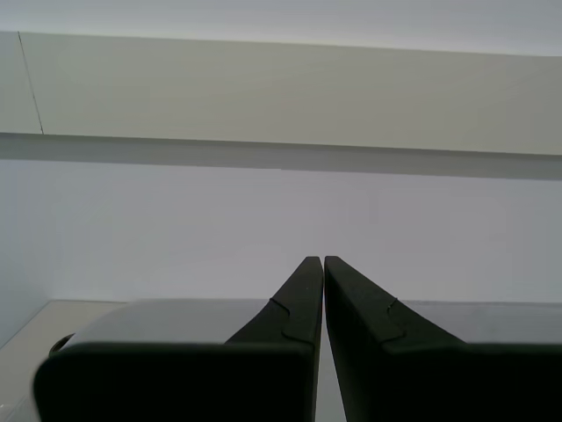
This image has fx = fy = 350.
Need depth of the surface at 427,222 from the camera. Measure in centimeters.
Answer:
55.6 cm.
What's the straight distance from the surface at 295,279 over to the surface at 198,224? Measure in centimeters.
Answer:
Just about 48.9 cm.
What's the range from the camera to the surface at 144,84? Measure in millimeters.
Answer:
418 mm from the camera.
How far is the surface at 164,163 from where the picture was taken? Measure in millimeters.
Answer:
It's about 514 mm away.
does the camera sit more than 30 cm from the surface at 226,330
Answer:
Yes
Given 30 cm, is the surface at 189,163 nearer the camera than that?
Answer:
No
